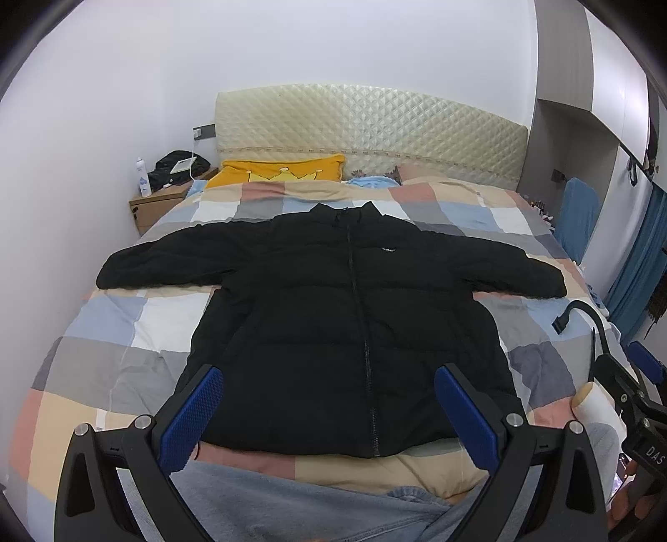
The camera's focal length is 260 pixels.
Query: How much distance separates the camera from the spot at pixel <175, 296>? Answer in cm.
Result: It's about 52.1cm away.
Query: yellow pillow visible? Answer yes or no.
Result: yes
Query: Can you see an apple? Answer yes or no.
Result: no
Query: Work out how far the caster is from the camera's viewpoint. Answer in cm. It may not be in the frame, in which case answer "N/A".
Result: N/A
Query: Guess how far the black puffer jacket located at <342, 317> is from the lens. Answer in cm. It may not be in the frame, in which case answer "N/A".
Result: The camera is 43.0cm from the black puffer jacket located at <342, 317>.
